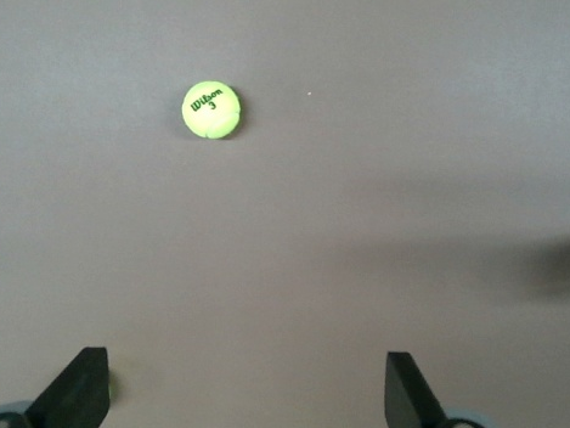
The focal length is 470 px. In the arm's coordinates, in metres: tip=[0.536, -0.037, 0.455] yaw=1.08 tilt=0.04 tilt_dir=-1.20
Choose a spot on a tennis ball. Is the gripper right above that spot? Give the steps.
Tennis ball: at (213, 106)
Spot straight below the gripper: (278, 206)
Gap right in the picture ≈ -0.071 m
Gap up in the picture ≈ 0.126 m
Picture right, in the arm's axes = (cos(yaw), sin(yaw)) = (cos(1.08), sin(1.08)) = (0.471, 0.882)
Picture up, in the arm's axes = (-sin(yaw), cos(yaw)) = (-0.882, 0.471)
Move = gap right * picture right + gap up * picture up = -0.071 * (0.471, 0.882) + 0.126 * (-0.882, 0.471) = (-0.145, -0.003) m
New position = tip + move = (0.536, -0.037) + (-0.145, -0.003) = (0.391, -0.040) m
Distance to move = sqrt((-0.145)^2 + (-0.003)^2) = 0.145 m
Lined up (within 0.02 m)? 0.145 >= 0.02, so no
